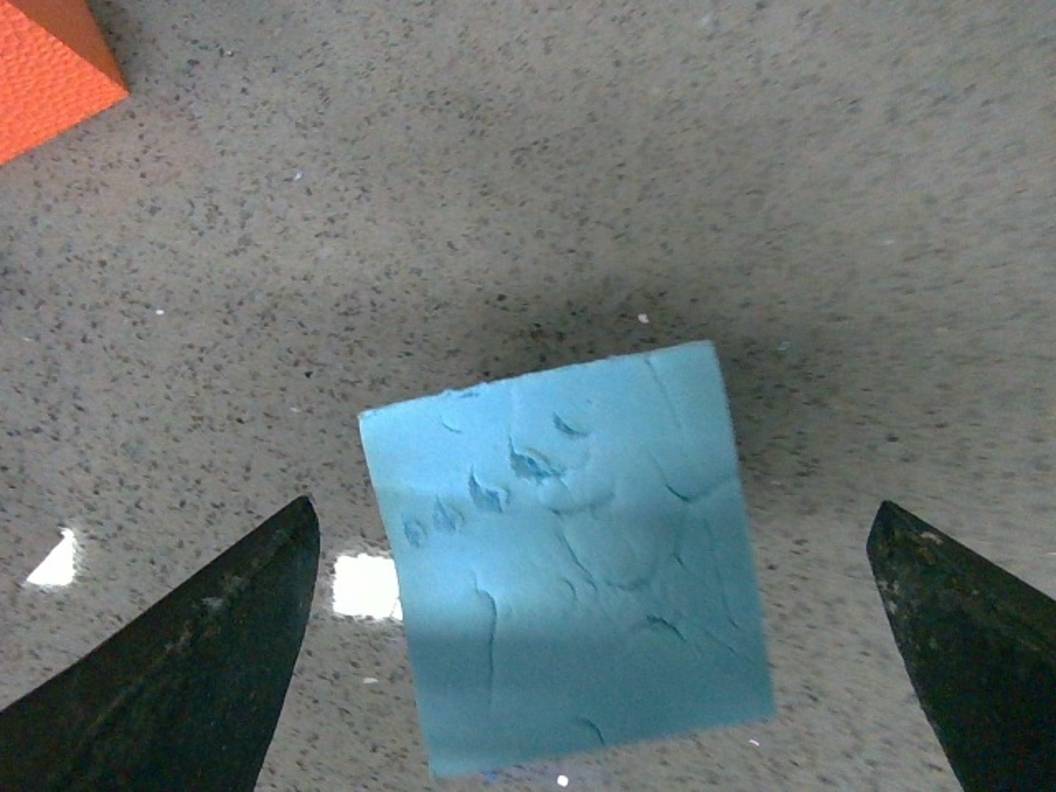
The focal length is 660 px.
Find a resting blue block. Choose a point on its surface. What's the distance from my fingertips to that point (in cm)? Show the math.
Where the fingertips would meet: at (584, 544), depth ≈ 10.2 cm
Resting blue block: at (563, 504), depth ≈ 10.1 cm
Forward = object depth - fingertip depth = 10.1 - 10.2 = -0.1 cm
Right of the fingertips ≈ -0.3 cm
Down from the fingertips ≈ -0.6 cm
Distance = √(forward² + right² + down²) = √((-0.1)² + (-0.3)² + (-0.6)²) = 0.7 cm
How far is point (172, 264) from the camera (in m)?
0.224
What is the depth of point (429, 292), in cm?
22.4
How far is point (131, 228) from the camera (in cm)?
22.5
